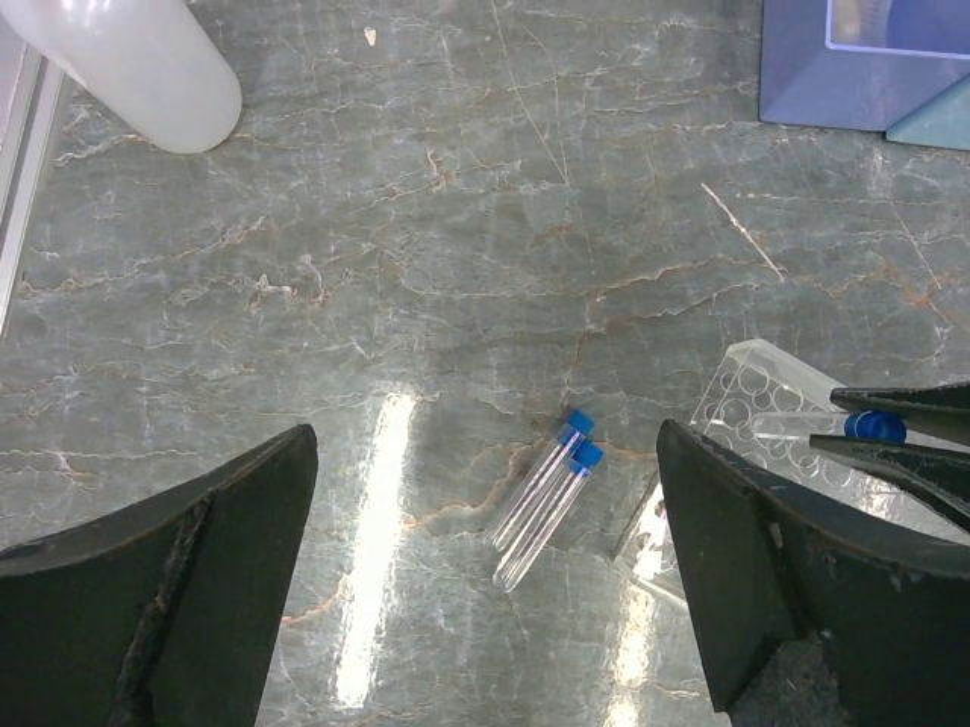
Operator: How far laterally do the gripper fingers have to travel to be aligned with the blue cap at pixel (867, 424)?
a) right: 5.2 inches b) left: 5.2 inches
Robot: a
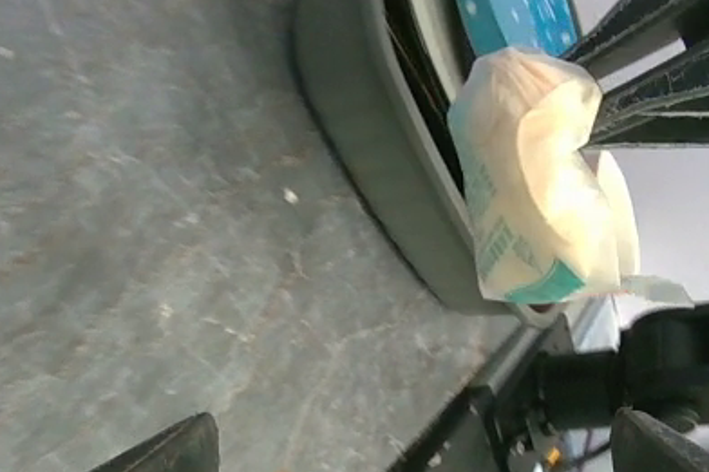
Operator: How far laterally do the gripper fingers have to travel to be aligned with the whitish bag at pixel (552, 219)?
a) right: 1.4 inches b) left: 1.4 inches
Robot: a
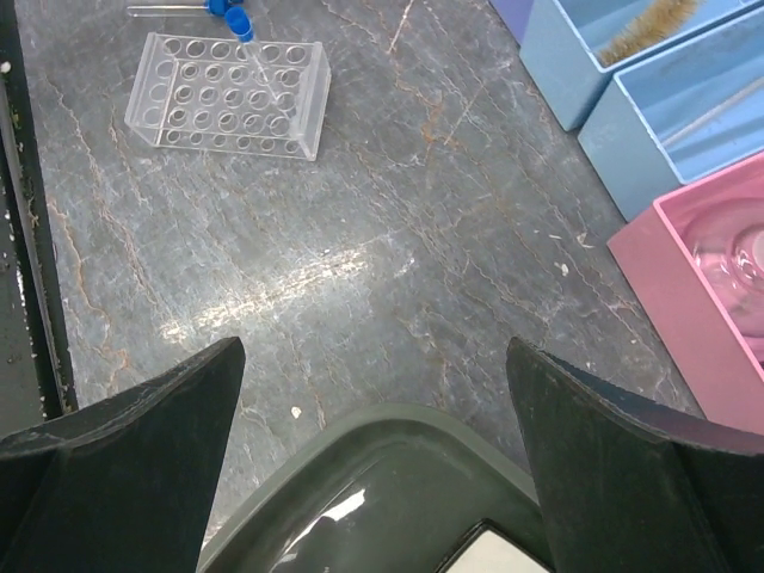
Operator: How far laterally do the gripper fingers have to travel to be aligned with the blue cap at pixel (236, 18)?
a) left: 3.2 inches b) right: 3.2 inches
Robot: a
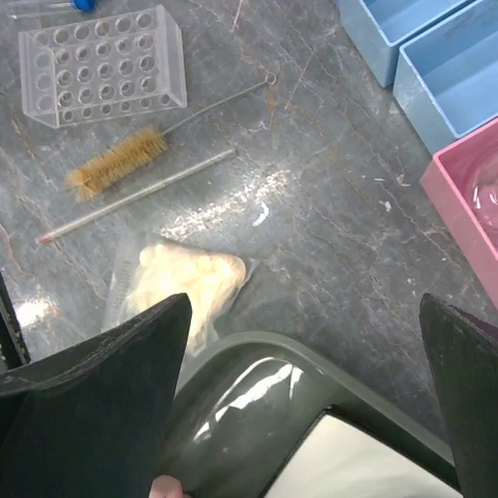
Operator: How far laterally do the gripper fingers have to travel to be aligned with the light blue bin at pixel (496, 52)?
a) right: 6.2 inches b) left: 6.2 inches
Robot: a
